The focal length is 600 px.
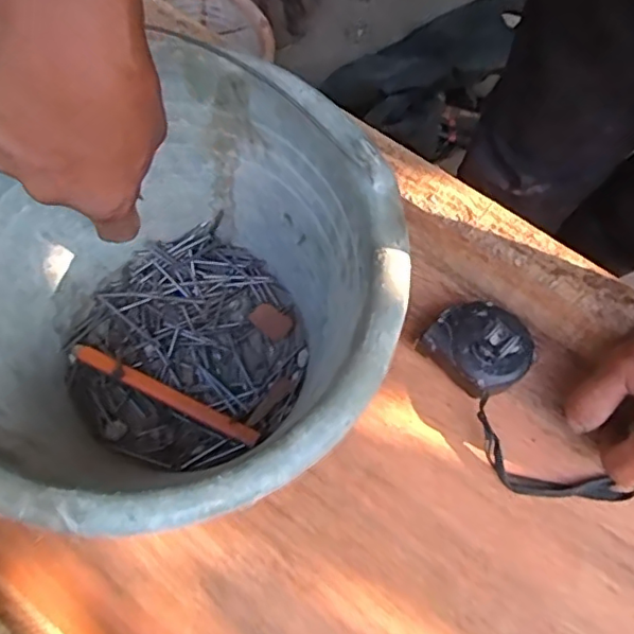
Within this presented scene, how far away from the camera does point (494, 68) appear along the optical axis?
38.41 inches

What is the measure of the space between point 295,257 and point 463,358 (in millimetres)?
130

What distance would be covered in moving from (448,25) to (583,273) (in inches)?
31.07

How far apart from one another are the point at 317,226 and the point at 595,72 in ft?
0.997

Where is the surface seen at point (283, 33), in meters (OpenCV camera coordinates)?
(-0.065, -0.555, 1.183)

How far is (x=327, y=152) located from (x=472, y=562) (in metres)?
0.264

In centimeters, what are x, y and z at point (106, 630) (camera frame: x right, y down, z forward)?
(-12.5, 18.6, 35.9)

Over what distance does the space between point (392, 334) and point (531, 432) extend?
0.199 metres

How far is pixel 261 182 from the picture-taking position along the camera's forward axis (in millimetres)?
375

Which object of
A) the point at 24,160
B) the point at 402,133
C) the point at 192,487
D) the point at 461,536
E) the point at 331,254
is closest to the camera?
the point at 192,487

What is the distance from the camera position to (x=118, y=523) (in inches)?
9.08

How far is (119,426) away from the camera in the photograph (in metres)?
0.392

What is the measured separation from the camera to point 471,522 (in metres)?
0.389

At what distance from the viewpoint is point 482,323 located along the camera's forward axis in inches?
16.00

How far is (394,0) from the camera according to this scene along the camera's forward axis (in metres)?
1.269

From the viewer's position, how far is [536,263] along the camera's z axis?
15.82 inches

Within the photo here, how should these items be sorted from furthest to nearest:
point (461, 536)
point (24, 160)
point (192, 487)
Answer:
point (461, 536) → point (24, 160) → point (192, 487)

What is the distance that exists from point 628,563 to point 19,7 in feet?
1.441

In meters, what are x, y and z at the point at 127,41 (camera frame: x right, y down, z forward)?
(-0.077, -0.112, 0.245)

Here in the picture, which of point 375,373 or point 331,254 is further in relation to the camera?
point 331,254

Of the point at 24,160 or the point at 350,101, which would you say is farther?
the point at 350,101

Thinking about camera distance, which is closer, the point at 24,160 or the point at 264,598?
the point at 24,160

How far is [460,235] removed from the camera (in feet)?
1.346
